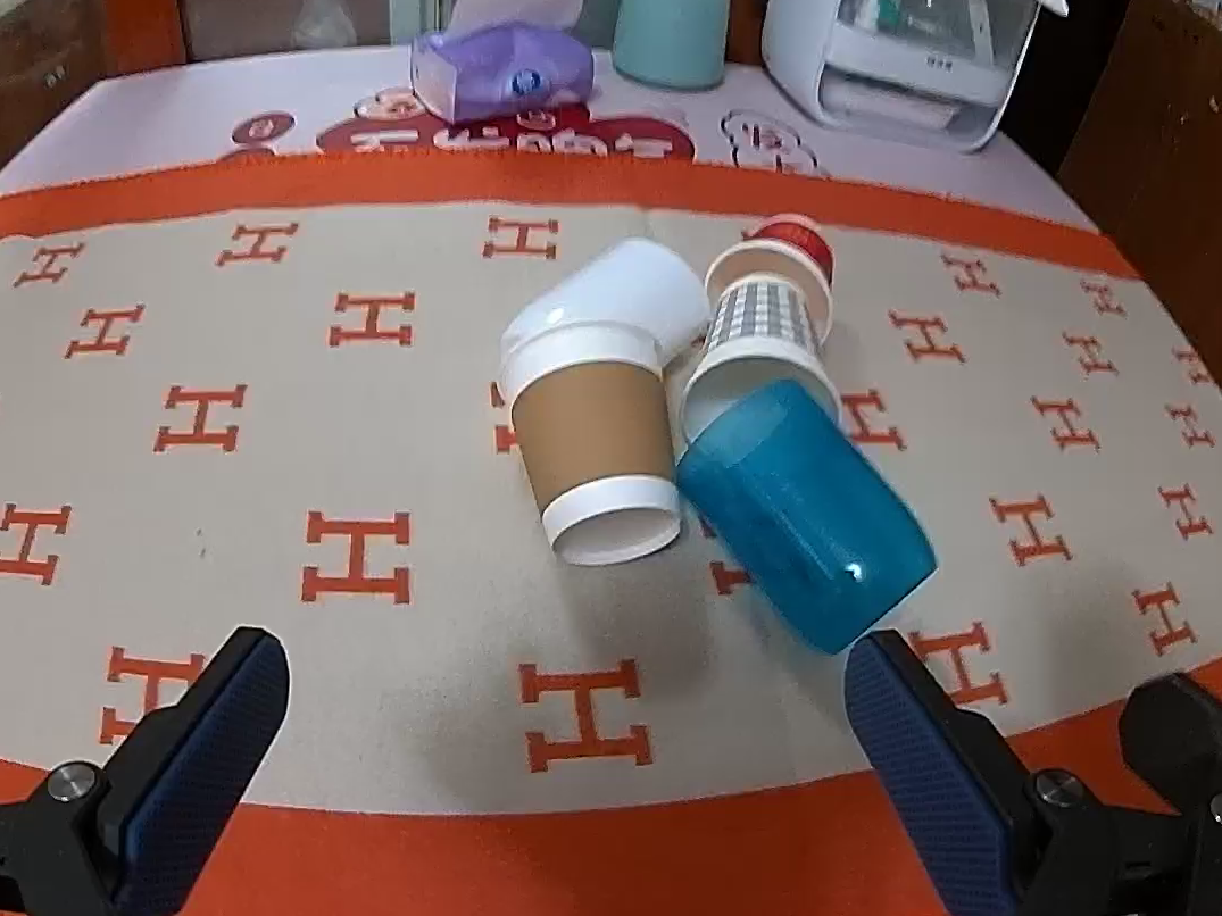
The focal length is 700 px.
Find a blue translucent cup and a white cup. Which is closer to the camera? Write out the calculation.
Blue translucent cup: pixel (823, 536), depth ≈ 25.0 cm
White cup: pixel (640, 285), depth ≈ 32.3 cm
Depths: 25.0 < 32.3
Closer: blue translucent cup
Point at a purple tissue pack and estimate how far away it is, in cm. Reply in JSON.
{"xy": [501, 69], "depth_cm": 51.4}
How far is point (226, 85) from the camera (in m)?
0.59
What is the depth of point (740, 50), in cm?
68.1
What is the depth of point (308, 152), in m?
0.49
